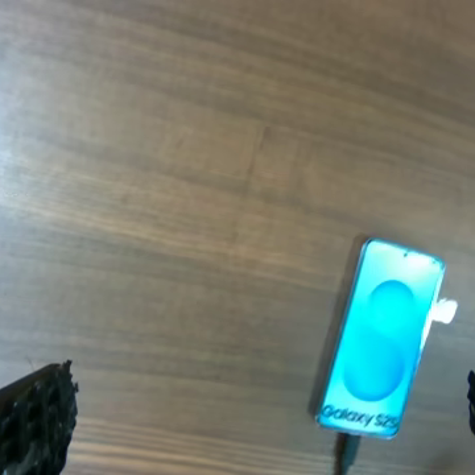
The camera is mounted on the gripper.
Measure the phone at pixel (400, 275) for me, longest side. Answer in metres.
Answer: close to 0.145 metres
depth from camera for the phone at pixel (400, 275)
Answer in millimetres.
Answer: The depth is 326 millimetres.
